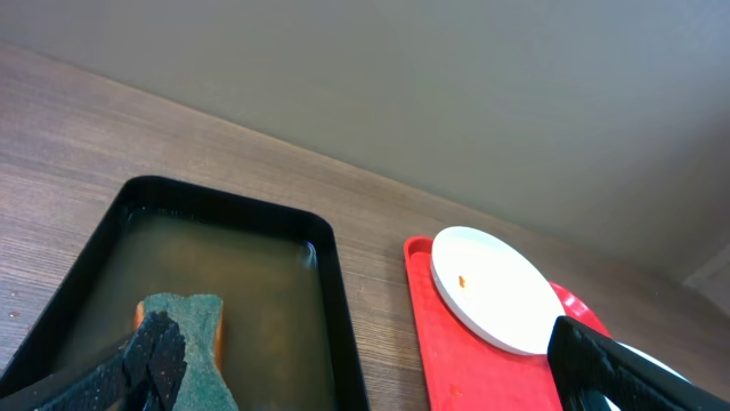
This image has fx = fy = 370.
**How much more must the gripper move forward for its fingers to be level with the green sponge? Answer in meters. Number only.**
0.116

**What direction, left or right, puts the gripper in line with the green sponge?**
left

